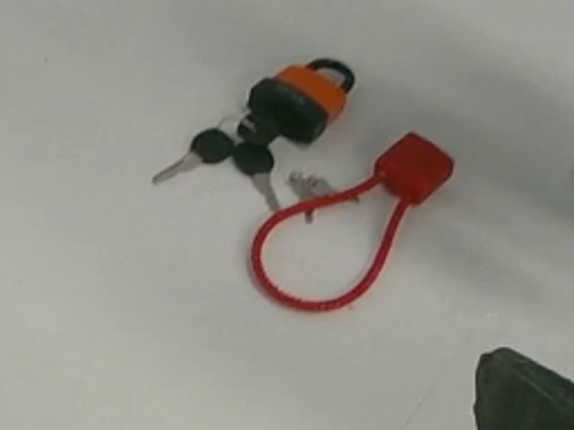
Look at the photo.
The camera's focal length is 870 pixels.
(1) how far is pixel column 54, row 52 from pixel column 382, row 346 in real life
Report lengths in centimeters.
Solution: They're about 27 centimeters apart.
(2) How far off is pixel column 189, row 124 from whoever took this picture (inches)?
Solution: Somewhere near 20 inches.
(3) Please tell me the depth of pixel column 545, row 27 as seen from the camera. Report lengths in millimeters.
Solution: About 627 millimeters from the camera.
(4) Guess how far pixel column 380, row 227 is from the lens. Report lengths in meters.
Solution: Estimated at 0.48 meters.
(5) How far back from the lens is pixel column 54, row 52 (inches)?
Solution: 21 inches, roughly.
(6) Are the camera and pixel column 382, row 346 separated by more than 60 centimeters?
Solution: no
